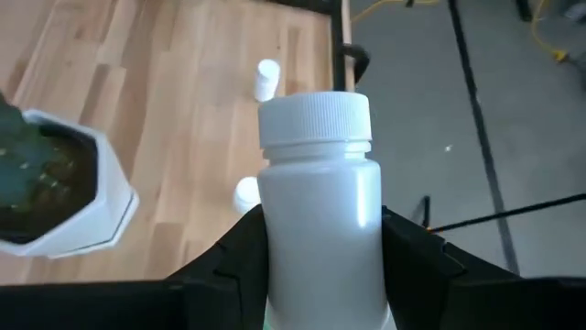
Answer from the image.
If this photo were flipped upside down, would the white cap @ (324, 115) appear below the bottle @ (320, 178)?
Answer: yes
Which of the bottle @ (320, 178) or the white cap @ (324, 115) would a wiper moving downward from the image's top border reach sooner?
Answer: the white cap
